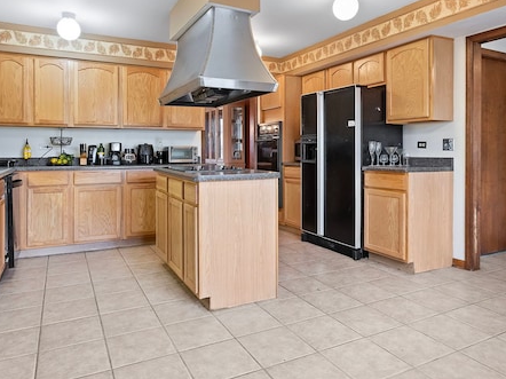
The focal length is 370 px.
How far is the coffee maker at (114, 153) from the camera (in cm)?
453.1
